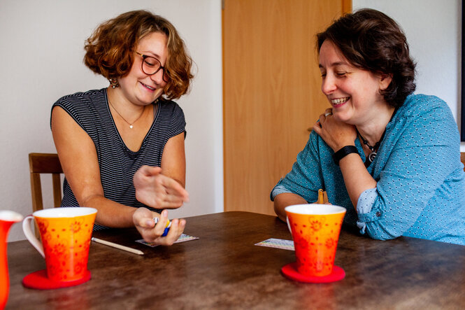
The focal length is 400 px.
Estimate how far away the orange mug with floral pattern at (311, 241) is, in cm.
62.8
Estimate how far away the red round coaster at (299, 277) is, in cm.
62.9
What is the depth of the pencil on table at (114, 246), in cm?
83.6
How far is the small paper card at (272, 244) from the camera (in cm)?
86.0
